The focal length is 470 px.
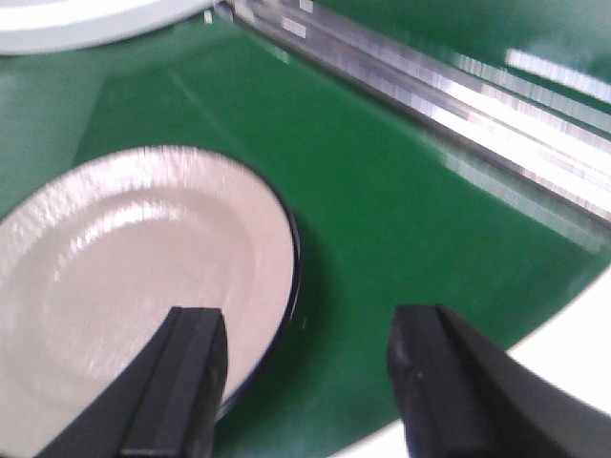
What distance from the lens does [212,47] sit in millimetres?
514

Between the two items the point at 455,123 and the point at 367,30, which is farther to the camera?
the point at 367,30

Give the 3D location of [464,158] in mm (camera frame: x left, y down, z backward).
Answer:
(-130, -45, -386)

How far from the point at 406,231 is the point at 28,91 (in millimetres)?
420

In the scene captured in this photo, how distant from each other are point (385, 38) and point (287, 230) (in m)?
0.291

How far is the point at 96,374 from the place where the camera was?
0.928ft

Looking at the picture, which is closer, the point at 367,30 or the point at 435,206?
the point at 435,206

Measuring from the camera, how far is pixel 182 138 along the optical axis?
0.434 metres

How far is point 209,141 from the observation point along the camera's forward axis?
1.402ft

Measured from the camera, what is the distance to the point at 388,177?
377 millimetres

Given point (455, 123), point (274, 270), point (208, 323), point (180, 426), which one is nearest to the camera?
point (180, 426)

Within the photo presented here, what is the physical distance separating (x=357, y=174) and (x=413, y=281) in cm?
10.5

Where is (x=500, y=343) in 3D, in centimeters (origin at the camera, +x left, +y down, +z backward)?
(-11.9, 8.0, -29.1)

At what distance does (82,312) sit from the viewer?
1.013 feet

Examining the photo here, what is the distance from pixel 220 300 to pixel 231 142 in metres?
0.171

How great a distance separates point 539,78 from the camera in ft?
1.422

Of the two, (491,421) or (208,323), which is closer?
(491,421)

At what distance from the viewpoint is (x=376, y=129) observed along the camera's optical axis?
1.360ft

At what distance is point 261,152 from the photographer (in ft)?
1.352

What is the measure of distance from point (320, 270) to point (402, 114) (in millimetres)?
177

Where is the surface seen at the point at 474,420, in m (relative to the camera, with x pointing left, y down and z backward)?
(-0.027, 0.033, -0.077)

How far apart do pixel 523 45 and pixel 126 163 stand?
385mm

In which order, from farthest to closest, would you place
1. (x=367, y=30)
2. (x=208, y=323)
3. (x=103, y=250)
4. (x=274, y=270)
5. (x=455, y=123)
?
(x=367, y=30), (x=455, y=123), (x=103, y=250), (x=274, y=270), (x=208, y=323)
